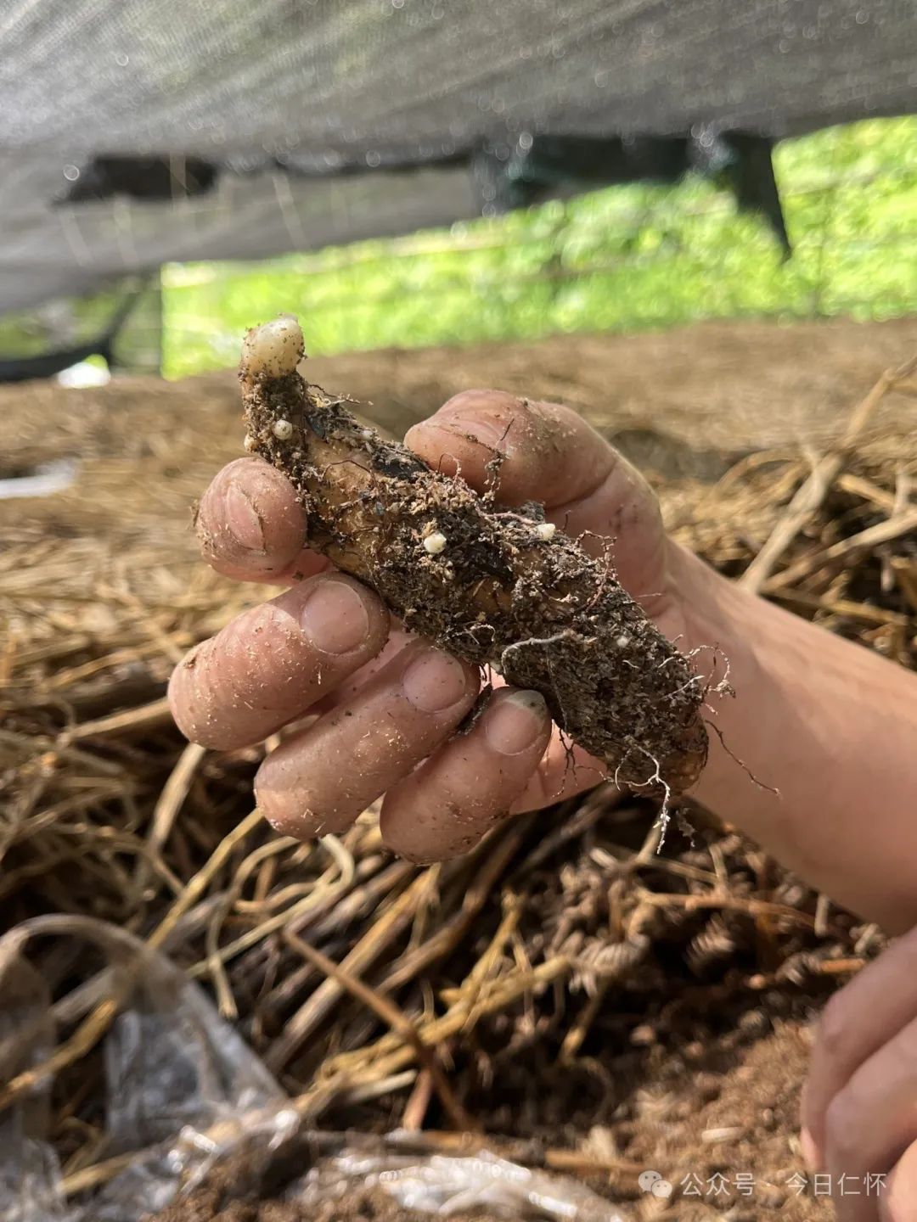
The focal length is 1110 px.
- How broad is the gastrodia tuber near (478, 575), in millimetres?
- 32 millimetres
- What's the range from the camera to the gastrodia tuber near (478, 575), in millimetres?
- 211 millimetres
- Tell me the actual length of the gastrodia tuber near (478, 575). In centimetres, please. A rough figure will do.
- 12 centimetres
